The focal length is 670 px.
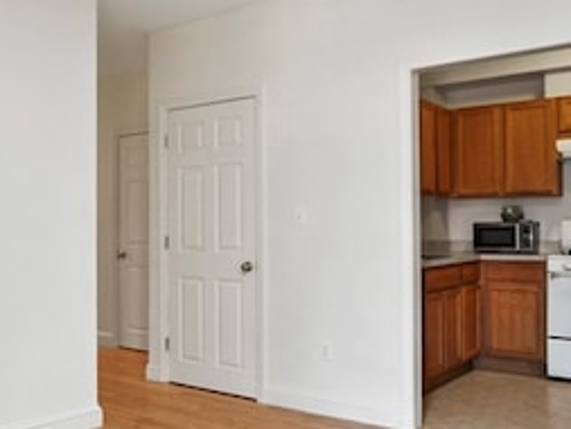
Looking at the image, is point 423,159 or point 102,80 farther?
point 102,80

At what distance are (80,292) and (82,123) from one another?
100cm

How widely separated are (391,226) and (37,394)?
2.26 metres

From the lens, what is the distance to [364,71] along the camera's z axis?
4.31 metres

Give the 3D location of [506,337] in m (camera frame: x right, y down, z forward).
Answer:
(1.73, 1.01, 5.99)

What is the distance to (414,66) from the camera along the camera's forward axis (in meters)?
4.16

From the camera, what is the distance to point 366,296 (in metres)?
4.27

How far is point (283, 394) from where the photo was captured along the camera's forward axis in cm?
452

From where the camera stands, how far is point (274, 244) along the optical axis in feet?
15.1

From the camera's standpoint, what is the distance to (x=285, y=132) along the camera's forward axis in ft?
15.0

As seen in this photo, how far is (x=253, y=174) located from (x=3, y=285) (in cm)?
199

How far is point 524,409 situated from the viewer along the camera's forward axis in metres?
4.78

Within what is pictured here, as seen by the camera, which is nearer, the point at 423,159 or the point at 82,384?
the point at 82,384

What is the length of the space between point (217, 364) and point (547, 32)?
287 centimetres

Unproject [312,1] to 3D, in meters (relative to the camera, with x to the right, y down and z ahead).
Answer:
(0.14, -1.37, 4.50)

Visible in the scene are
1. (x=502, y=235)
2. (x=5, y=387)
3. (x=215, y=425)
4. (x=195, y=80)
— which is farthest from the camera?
(x=502, y=235)

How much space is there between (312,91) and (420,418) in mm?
2130

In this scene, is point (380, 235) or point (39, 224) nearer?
point (39, 224)

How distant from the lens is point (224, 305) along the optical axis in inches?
190

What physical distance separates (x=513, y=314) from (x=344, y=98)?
2661 mm

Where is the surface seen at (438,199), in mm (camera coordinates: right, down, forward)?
(1348, -128, 6706)

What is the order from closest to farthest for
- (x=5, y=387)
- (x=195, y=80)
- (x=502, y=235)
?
1. (x=5, y=387)
2. (x=195, y=80)
3. (x=502, y=235)

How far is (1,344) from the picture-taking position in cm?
326
